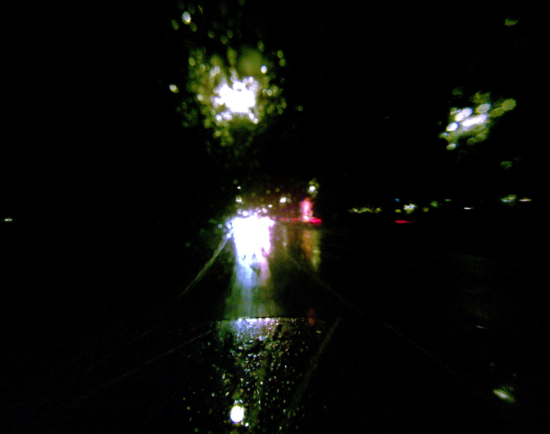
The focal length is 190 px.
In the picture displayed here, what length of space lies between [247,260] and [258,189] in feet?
98.5

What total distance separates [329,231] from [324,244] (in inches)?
297

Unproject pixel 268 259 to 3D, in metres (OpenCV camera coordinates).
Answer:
(-0.30, 1.63, 7.90)

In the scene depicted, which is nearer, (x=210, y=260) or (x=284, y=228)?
(x=210, y=260)

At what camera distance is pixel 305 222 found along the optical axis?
30364mm

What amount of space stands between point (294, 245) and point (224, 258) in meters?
4.38

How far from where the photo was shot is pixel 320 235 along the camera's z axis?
16685 mm

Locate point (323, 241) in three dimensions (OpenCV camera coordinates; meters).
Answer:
(3.13, 1.46, 12.67)

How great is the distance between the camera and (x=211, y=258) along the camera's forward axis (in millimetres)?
8032

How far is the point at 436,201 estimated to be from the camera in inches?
919

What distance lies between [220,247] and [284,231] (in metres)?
11.3

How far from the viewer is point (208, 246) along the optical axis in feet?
37.4

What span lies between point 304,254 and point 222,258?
3.74 m

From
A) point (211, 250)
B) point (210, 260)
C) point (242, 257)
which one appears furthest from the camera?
point (211, 250)

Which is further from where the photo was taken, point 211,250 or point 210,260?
point 211,250

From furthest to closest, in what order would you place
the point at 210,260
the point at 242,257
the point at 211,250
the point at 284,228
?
the point at 284,228
the point at 211,250
the point at 242,257
the point at 210,260

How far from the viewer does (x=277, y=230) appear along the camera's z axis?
1004 inches

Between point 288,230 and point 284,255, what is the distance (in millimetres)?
15492

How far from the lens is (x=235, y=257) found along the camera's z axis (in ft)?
28.9

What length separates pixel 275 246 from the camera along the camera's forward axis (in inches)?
457

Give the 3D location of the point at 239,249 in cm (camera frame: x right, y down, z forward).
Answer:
(-207, 170, 1080)
